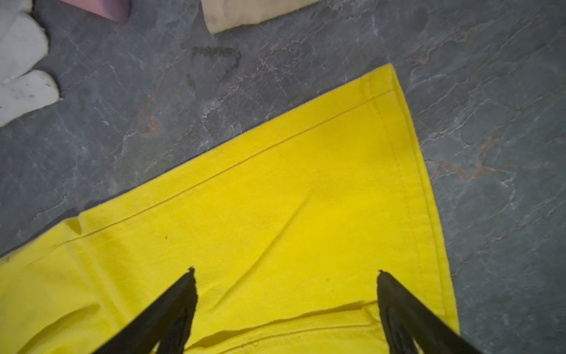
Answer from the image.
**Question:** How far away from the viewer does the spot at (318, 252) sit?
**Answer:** It's about 0.170 m away.

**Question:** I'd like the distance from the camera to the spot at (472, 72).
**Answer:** Its depth is about 0.130 m.

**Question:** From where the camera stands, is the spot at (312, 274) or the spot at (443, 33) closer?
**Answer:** It's the spot at (443, 33).

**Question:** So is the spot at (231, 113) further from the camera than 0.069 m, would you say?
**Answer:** yep

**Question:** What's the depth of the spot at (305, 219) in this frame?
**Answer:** 0.166 m, roughly.

